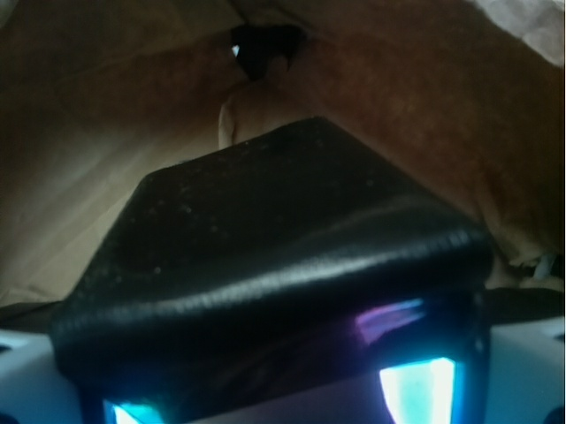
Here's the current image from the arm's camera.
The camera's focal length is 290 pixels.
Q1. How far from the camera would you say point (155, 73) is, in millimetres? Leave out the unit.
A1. 131

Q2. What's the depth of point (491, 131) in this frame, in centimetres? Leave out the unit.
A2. 10.2

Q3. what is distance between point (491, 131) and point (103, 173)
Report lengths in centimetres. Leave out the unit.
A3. 16.8

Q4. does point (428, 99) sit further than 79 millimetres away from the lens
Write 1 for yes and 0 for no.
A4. 1

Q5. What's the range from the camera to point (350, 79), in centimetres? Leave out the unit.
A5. 13.3

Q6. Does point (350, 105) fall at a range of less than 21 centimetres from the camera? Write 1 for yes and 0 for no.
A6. 1

